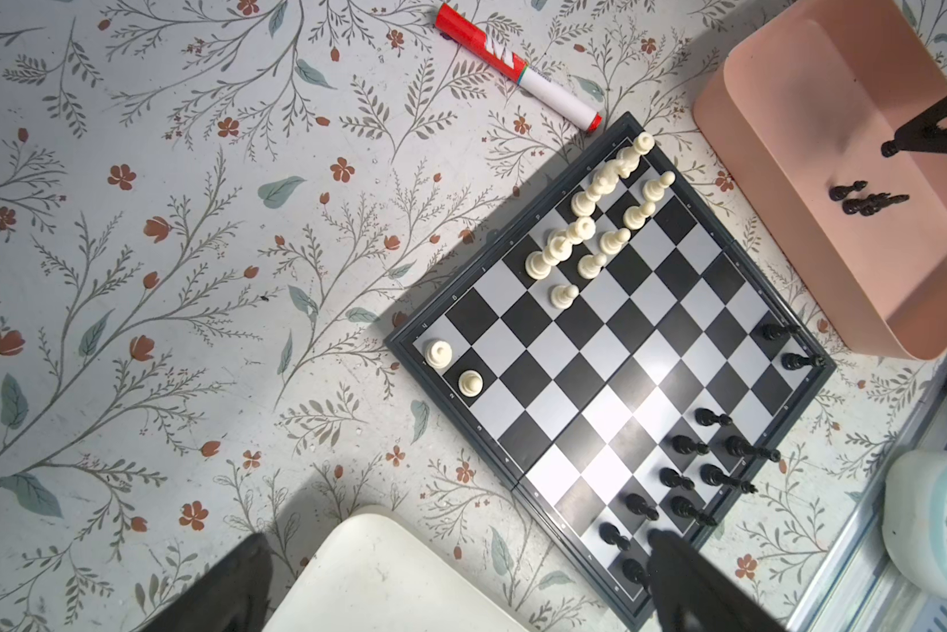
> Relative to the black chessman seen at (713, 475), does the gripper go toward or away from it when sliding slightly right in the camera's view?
toward
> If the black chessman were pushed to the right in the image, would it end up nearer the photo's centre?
no
